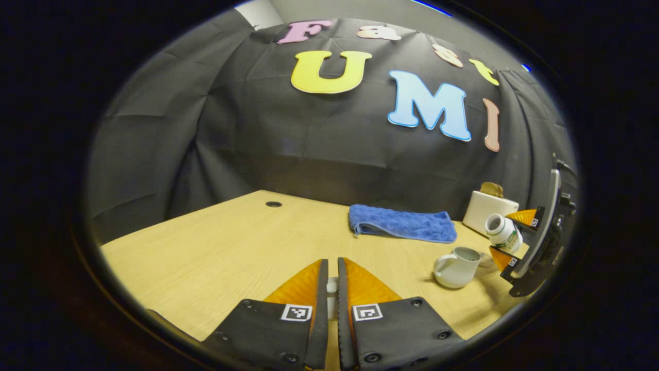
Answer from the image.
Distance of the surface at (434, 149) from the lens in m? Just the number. 0.51
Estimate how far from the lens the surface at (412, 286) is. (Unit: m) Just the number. 0.19
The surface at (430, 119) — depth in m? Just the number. 0.49
